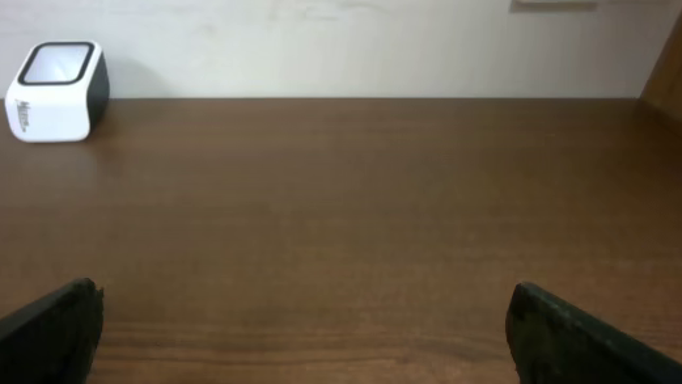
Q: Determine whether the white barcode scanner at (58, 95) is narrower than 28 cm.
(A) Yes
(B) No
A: (A)
